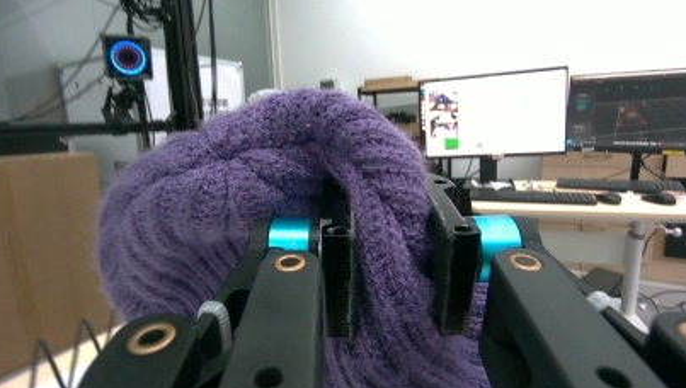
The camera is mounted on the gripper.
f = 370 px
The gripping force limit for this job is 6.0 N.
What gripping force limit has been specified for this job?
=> The specified gripping force limit is 6.0 N.
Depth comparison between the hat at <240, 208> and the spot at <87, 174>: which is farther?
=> the spot at <87, 174>
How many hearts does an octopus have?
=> An octopus has three hearts.
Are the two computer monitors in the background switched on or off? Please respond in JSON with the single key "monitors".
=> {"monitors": "on"}
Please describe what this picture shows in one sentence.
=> A two-jawed gripper is holding a knitted item in a room with a cardboard box on one side and a desk with computer monitors and keyboards on the other.
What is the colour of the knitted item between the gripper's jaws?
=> The knitted item is purple.
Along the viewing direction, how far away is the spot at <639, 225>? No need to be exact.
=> about 157 cm
